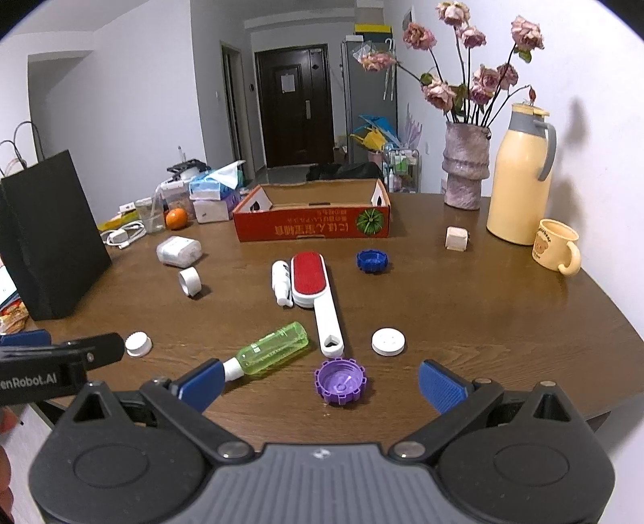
- Looking at this photo, what's the depth of the spot at pixel (343, 400)? A rough figure will do.
- About 0.3 m.
- Let me know the depth of the spot at pixel (493, 287). A rough figure will do.
- Estimated at 0.4 m.
- closer one? the spot at pixel (319, 95) / the spot at pixel (384, 46)
- The spot at pixel (384, 46).
- How far away does the spot at pixel (291, 151) sit from the point where this was shot? A rough figure will do.
- It's 4.7 m away.
- Determine the distance from the spot at pixel (343, 400) to the spot at pixel (360, 152). A rough figure will do.
- Best guess: 3.2 m.
